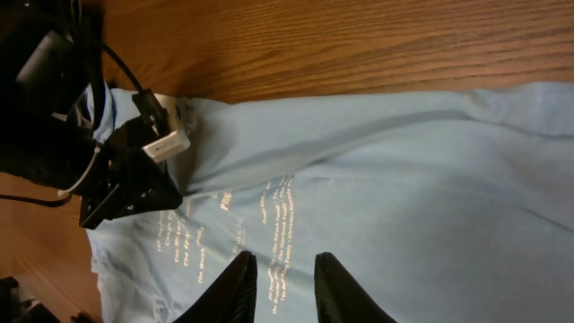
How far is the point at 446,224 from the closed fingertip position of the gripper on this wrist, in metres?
0.197

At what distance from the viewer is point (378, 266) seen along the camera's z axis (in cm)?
26.8

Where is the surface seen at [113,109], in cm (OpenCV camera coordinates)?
(-29.9, -9.0, 50.5)

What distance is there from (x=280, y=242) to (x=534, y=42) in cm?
28.0

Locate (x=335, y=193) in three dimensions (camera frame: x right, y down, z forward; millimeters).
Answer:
(51, 33, 289)

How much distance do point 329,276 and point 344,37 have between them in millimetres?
261

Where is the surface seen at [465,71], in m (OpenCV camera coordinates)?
(0.144, -0.071, 0.229)

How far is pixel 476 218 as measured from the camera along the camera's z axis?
227 mm

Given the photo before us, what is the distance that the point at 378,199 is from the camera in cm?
26.6

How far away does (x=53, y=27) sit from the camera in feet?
0.729

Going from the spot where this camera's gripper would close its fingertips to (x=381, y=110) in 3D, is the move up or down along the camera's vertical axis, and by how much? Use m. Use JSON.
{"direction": "up", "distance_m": 0.080}

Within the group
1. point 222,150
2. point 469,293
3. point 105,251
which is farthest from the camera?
point 105,251

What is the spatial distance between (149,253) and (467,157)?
44.9cm

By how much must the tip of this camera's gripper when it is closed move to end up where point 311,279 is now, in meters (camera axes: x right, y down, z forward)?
(0.029, 0.090, 0.210)

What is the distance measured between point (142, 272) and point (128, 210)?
0.200 meters

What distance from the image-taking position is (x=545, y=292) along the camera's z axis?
0.674 ft

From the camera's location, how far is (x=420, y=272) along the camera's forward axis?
249 millimetres

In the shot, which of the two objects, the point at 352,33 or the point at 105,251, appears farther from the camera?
the point at 105,251

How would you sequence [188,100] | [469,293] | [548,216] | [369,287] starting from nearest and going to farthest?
[548,216] → [469,293] → [369,287] → [188,100]

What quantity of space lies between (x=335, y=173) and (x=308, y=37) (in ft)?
0.476

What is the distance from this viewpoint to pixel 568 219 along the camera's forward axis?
0.199 m

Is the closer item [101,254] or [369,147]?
[369,147]

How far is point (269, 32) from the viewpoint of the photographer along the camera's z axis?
12.97 inches

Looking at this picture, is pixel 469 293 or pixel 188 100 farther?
pixel 188 100

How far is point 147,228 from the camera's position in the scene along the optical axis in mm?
458

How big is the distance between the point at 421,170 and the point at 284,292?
195 millimetres

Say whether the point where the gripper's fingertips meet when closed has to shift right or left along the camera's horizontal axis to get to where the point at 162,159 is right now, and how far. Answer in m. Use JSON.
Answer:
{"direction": "left", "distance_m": 0.124}
